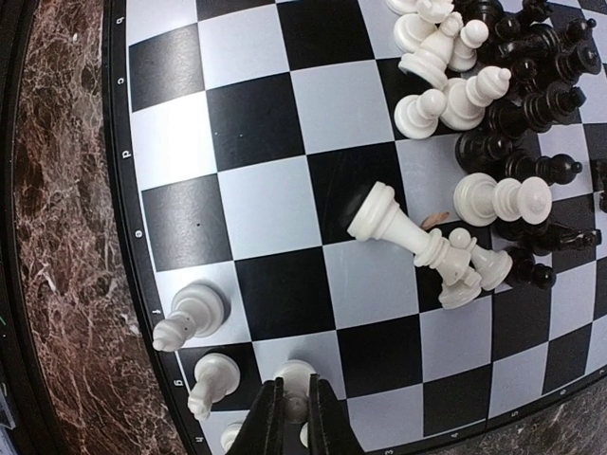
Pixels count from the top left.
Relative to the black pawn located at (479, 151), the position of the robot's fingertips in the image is lower.
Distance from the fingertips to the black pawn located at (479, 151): 9.8cm.
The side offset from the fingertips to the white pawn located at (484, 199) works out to 6.0cm right.
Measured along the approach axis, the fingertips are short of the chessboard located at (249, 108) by 5.4cm.
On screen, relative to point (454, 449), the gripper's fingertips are higher.
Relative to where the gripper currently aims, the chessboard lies 1.6cm left and 7.8cm up.
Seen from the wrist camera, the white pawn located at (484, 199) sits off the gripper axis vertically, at 5.6cm up.
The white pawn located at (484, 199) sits 9.2cm from the camera.
